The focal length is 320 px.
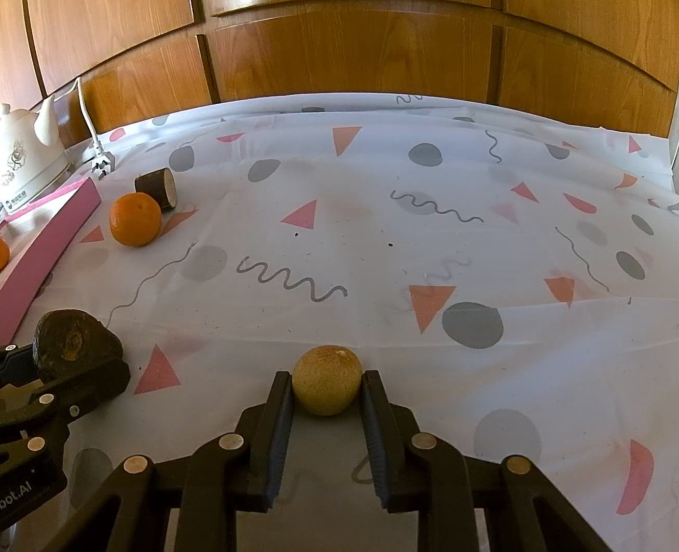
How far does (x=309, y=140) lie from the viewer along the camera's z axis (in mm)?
264

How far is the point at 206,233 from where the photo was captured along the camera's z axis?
20.3cm

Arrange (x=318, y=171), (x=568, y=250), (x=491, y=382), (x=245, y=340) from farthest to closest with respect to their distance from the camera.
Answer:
1. (x=318, y=171)
2. (x=568, y=250)
3. (x=245, y=340)
4. (x=491, y=382)

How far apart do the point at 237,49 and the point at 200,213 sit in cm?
28.6

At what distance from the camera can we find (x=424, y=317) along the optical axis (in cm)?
14.6

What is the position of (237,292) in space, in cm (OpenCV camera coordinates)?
(-5.3, 0.9, 16.2)

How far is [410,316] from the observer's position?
0.147 metres

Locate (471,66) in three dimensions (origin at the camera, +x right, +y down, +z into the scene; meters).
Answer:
(0.174, -0.275, 0.324)

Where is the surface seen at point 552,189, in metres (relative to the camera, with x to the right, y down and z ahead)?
(0.192, -0.080, 0.233)

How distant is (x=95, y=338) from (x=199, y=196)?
15.5 cm

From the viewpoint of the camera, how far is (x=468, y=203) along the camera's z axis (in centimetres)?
21.5

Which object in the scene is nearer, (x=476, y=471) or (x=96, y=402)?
(x=476, y=471)

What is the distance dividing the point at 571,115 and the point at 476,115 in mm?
172

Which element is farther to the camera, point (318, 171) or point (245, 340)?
point (318, 171)

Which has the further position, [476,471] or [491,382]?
[491,382]

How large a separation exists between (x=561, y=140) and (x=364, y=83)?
0.268 metres

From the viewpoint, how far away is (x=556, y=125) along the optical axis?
325 mm

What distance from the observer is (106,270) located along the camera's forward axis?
0.180 m

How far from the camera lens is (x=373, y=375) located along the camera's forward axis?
0.111 metres

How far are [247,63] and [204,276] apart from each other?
0.344 metres

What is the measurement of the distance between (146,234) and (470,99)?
409 mm

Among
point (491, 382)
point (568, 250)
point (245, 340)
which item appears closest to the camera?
point (491, 382)

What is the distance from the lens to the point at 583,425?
0.315ft
